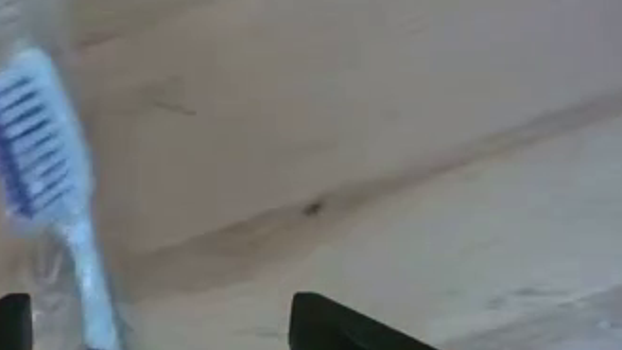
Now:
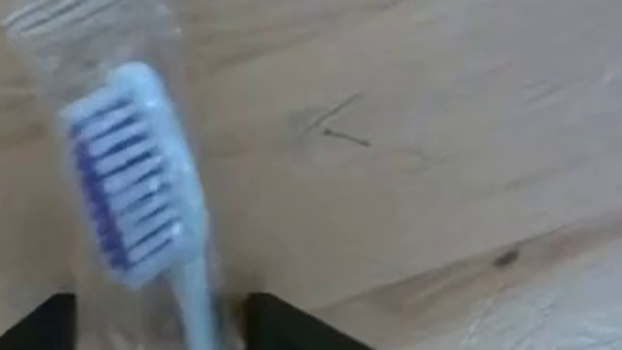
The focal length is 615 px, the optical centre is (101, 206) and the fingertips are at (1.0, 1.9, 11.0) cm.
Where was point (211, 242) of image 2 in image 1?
[94, 192]
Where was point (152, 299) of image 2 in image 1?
[49, 239]
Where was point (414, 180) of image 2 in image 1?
[236, 143]
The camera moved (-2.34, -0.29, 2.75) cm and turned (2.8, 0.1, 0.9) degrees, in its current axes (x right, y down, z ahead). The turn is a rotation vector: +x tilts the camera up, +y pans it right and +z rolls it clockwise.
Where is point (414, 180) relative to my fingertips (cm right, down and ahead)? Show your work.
In image 1: (236, 143)
Lens distortion: small
Corrected for the turn = (236, 143) rotated by (-2.8, -0.1, -0.9) degrees = (234, 171)
Shift in x = 234 - 414 = -180 px
Pixels from centre = 234 - 101 = 133 px
Depth = (focal length * move right - pixels from centre * move ahead) / shift = (615 * (-2.34) - 133 * 2.75) / (-180) = (-1439.1 - 365.75) / (-180) = -1804.85 / (-180) = 10.0 cm
Right of the camera = (x - centre x) * depth / focal length = (414 - 101) * 10.0 / 615 = 5.1 cm
Down from the camera = (y - centre y) * depth / focal length = (180 - 206) * 10.0 / 615 = -0.4 cm
From the fingertips = (right, down, depth) - fingertips = (5.1, -0.4, 10.0) - (1.0, 1.9, 11.0) = (4.1, -2.3, -1.0) cm
Is that point where the fingertips would close? no
